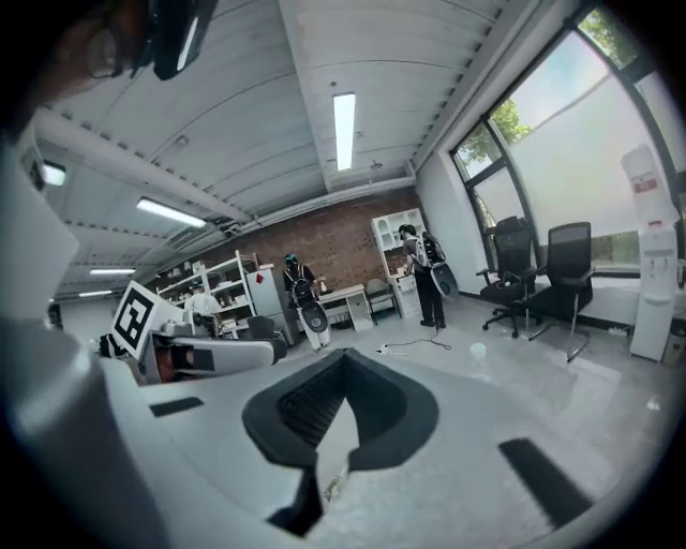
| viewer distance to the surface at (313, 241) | 337 cm |
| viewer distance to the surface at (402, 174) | 328 cm |
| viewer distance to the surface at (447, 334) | 175 cm |
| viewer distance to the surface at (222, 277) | 326 cm |
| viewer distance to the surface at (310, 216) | 337 cm |
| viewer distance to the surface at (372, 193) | 332 cm |
